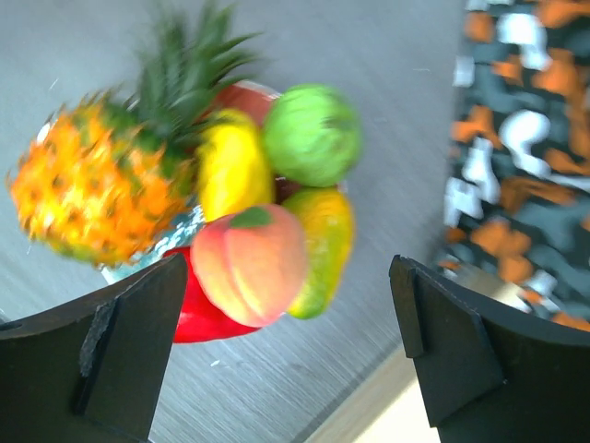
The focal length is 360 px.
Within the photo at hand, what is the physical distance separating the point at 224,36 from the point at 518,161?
30.4cm

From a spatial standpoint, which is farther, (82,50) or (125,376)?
(82,50)

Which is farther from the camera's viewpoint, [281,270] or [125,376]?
[281,270]

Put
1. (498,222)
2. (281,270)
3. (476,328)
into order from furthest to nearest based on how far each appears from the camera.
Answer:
(498,222) > (281,270) > (476,328)

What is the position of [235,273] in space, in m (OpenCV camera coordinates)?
(-0.035, 0.030, 0.207)

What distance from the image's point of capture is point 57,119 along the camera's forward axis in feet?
0.689

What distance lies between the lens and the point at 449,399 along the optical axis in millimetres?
97

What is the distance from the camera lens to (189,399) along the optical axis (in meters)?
0.342

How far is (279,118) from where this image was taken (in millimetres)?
248

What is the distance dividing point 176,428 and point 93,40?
0.359 m

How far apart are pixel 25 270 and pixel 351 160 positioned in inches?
11.57

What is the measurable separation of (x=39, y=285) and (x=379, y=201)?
1.044 ft

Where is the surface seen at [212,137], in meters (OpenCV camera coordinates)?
(-0.059, -0.059, 0.253)

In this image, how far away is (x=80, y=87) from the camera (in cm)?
30.4

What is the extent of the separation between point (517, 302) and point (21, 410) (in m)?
0.356

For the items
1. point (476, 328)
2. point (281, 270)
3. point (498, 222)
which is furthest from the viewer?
point (498, 222)

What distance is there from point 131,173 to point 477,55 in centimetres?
33.6

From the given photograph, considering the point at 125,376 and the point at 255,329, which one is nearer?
the point at 125,376

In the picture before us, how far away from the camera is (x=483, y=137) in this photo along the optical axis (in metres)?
0.358

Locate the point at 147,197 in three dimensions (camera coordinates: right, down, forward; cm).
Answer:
(-9.0, -1.4, 21.7)

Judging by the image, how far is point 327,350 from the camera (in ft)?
1.173

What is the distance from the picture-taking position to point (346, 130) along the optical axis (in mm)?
247

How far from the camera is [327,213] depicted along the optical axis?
265mm
